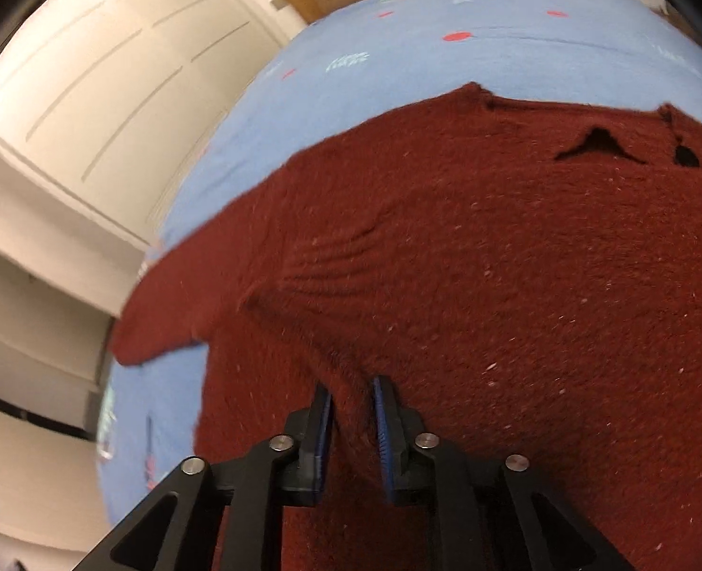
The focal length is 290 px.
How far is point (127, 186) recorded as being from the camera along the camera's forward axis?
70.1 cm

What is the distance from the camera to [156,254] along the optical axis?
0.39 meters

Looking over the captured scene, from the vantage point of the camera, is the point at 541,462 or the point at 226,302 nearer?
the point at 541,462

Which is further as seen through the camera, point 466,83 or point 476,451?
point 466,83

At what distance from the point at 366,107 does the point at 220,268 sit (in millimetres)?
196

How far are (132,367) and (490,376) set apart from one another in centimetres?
39.5

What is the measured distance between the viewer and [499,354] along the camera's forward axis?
9.3 centimetres

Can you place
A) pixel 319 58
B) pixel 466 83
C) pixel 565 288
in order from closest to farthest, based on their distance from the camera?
pixel 565 288
pixel 466 83
pixel 319 58

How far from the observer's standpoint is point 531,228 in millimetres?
106

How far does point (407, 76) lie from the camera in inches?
9.44

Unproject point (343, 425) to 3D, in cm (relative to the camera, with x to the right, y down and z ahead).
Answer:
(-0.3, 5.3, 10.2)

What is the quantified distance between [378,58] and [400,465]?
0.42 meters

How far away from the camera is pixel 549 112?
0.425ft

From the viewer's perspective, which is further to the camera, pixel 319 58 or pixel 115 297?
pixel 115 297

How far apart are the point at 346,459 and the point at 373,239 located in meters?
0.10

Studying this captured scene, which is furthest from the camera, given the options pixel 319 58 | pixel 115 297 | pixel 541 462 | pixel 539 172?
pixel 115 297

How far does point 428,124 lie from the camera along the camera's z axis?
0.17m

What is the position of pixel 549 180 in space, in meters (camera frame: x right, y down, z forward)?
(0.092, -0.052, 0.109)

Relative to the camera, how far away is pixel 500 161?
0.13m

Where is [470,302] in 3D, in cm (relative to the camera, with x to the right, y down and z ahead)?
(4.6, 0.6, 10.7)

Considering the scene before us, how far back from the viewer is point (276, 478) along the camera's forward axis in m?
0.06

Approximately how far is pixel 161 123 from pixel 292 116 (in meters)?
0.85

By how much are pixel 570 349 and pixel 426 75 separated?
0.27 metres
